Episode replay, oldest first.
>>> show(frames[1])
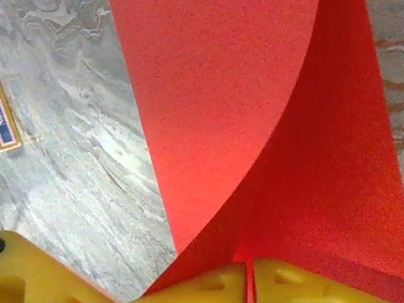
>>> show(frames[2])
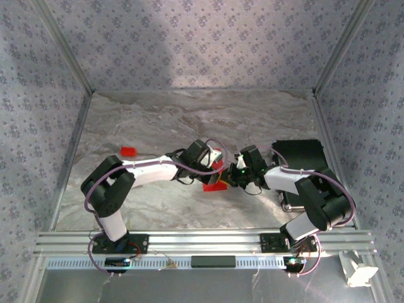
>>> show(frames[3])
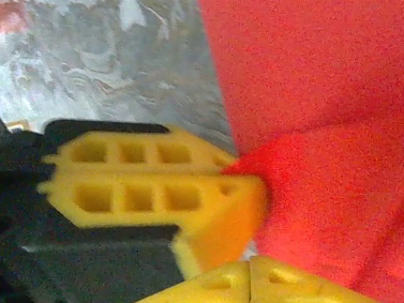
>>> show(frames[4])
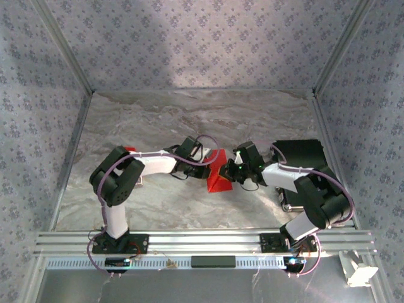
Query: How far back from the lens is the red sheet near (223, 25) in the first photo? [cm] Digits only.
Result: 10.8
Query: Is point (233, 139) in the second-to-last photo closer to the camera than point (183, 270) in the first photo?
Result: no
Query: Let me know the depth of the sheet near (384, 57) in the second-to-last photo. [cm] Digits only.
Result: 9.3
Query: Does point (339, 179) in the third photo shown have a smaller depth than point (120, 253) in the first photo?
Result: yes
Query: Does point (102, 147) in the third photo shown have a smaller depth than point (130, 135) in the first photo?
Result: yes
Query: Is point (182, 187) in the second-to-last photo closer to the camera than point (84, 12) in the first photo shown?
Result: yes
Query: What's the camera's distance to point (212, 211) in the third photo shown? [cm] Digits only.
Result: 11.7
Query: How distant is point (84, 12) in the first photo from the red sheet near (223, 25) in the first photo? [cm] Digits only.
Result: 9.3
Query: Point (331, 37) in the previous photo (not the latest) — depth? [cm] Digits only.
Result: 10.3
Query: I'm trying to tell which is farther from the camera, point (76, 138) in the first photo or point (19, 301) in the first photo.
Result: point (76, 138) in the first photo
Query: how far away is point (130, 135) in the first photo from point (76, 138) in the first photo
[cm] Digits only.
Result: 7.2
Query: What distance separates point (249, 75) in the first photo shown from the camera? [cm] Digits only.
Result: 10.7
